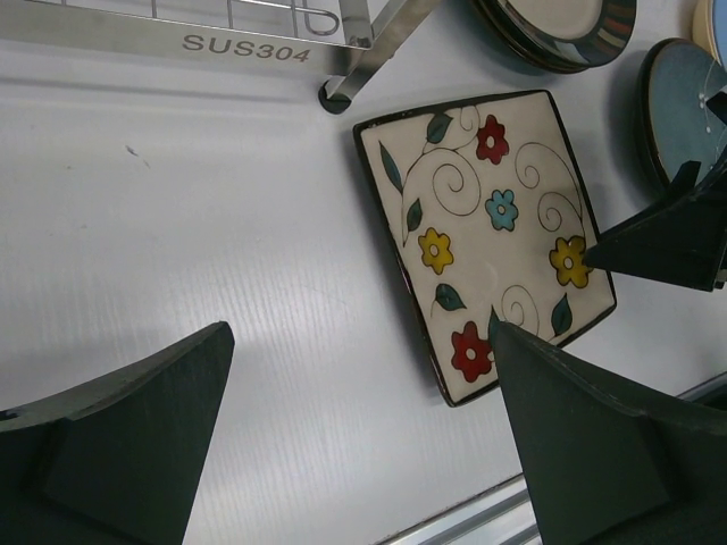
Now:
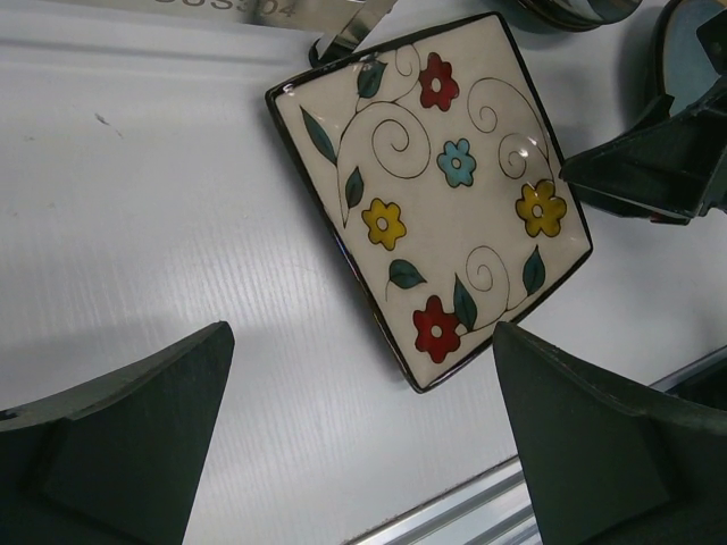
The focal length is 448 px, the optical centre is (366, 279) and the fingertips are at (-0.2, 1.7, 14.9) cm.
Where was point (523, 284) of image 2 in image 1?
[551, 325]
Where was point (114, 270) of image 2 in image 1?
[135, 287]
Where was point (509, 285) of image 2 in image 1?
[538, 324]
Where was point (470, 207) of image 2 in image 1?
[510, 249]
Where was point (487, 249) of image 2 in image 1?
[522, 288]
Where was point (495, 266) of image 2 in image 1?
[527, 305]
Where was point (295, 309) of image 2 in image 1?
[303, 326]
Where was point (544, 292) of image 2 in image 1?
[570, 335]
